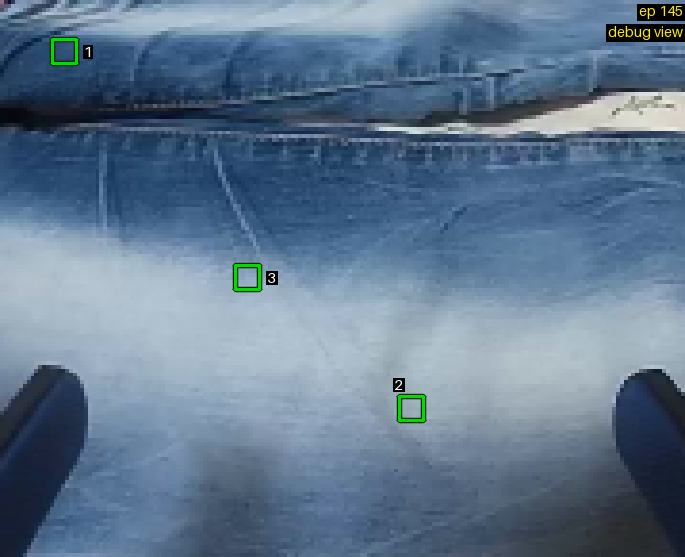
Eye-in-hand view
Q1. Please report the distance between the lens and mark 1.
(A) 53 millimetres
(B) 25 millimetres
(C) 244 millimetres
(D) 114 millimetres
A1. (C) 244 millimetres

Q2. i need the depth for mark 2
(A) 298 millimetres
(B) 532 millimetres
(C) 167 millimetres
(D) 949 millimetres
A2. (C) 167 millimetres

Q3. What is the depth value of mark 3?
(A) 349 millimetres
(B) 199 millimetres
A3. (B) 199 millimetres

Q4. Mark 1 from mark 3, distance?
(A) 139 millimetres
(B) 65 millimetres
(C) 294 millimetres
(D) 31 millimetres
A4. (A) 139 millimetres

